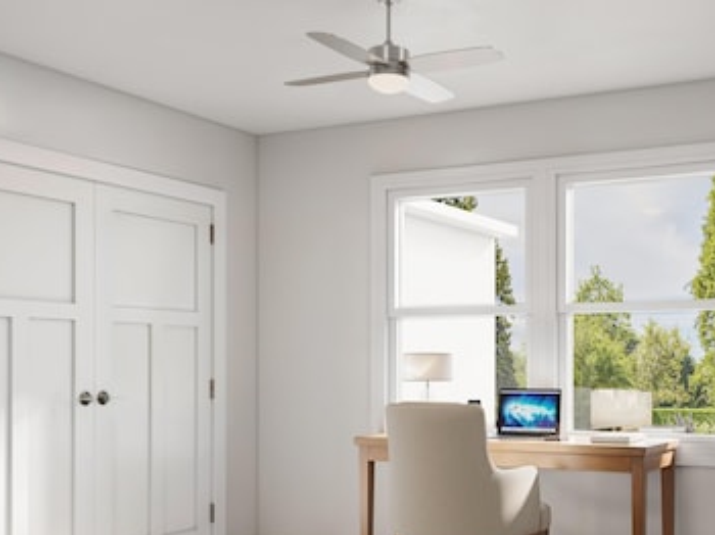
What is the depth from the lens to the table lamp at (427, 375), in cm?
531.2
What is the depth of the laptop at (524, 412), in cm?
521.1
